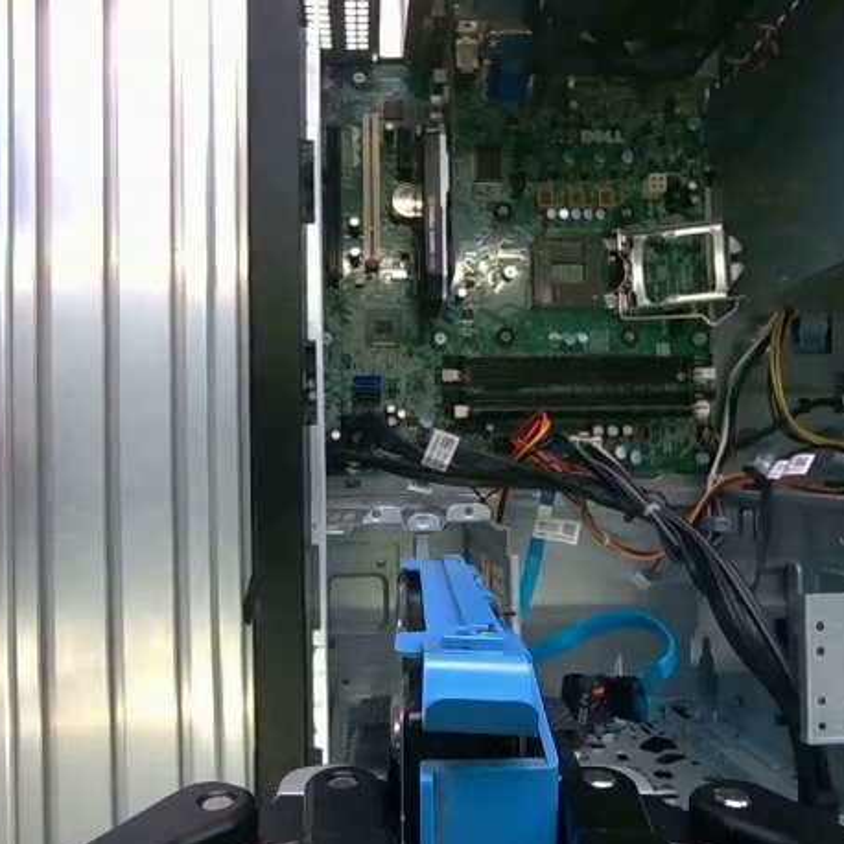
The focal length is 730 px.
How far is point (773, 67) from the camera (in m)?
0.377
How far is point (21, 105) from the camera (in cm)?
43.3
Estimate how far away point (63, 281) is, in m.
0.433
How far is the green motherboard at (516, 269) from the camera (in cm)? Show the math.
Actual size ~ 19.6 cm
Edges: (516, 102), (516, 428)
Apparent size = 428 - 102 = 326 px
Depth = focal length * actual size / apparent size = 730 * 19.6 / 326 = 43.9 cm
